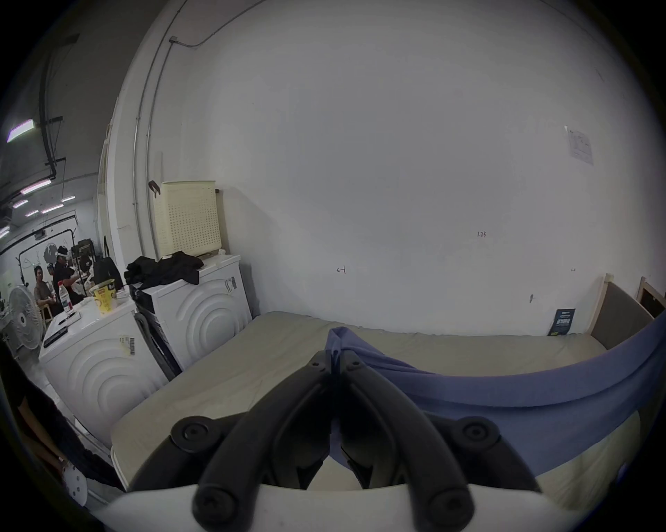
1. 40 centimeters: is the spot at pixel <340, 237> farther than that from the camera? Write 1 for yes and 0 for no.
1
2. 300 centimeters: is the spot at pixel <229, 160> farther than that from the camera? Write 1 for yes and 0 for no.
0
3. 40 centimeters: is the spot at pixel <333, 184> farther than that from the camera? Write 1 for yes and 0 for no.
1
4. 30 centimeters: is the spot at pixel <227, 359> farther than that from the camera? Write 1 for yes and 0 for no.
1
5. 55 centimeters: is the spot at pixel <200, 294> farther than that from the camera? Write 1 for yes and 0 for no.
1
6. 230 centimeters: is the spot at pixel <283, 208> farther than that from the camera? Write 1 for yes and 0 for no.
0
